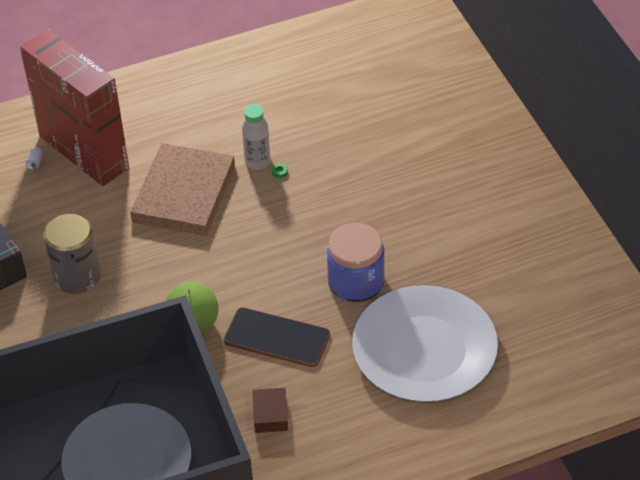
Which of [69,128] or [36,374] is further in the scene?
[69,128]

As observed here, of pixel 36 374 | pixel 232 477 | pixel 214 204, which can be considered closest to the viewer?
pixel 232 477

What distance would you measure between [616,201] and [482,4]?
48.0 centimetres

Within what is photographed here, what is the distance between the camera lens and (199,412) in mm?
2467

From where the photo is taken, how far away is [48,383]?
2.480m

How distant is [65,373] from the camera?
2.477 meters

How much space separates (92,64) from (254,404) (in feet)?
2.003

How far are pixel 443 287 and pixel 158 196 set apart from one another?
1.575ft

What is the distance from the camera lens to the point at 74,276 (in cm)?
258.6

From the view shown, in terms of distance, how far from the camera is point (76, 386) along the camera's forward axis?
2.503 meters

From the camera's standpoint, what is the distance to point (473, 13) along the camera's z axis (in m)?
2.957

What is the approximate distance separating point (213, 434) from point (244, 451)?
16.8 cm

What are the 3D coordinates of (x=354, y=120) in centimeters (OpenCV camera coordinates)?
(5.8, -20.0, 285.0)

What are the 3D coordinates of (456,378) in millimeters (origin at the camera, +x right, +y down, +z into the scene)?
(199, 202, 2487)

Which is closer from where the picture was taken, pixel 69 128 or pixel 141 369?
pixel 141 369

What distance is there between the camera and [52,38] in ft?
8.860

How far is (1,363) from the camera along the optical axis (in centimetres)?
241.1
